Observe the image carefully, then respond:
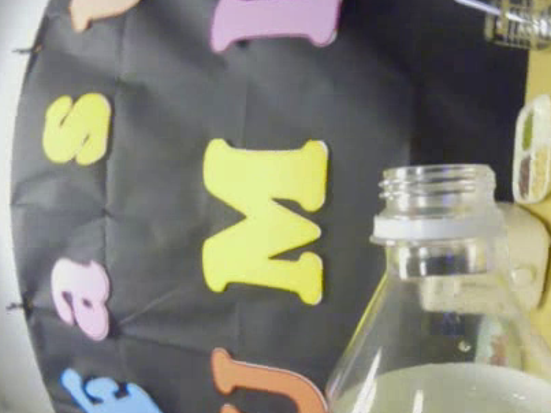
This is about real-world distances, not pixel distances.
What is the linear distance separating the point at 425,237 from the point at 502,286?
0.022 meters

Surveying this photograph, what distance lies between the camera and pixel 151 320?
3.437 ft

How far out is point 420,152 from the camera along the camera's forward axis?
0.757 meters

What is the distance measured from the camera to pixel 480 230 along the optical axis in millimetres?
83

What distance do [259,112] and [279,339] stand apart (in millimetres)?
536

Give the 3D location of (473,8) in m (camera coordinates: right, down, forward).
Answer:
(0.324, -0.436, 0.688)

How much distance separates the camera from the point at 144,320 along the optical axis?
3.466 feet

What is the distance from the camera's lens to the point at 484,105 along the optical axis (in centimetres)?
70.2

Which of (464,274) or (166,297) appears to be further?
(166,297)

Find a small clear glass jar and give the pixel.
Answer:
[529, 18]

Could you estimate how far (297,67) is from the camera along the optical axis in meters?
0.835

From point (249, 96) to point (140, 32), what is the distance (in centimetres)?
41.4

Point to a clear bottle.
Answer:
(450,401)

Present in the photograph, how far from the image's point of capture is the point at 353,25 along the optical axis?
0.781 meters

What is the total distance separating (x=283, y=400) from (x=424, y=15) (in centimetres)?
97.0

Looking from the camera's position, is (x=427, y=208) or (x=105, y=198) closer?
(x=427, y=208)

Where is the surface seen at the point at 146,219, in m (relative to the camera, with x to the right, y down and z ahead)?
(-0.312, 0.027, 1.015)

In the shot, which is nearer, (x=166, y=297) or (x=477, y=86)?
(x=477, y=86)

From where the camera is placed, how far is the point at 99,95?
3.462 feet
